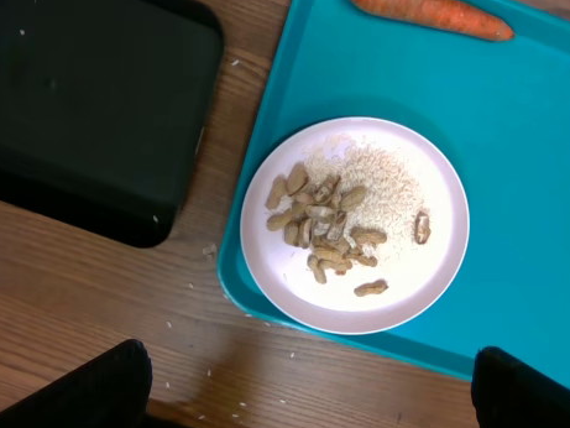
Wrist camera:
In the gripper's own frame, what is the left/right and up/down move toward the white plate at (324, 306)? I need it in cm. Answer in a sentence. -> It's 1.0 cm right and 15.8 cm down.
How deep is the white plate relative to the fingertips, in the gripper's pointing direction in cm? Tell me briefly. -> About 22.2 cm, forward only.
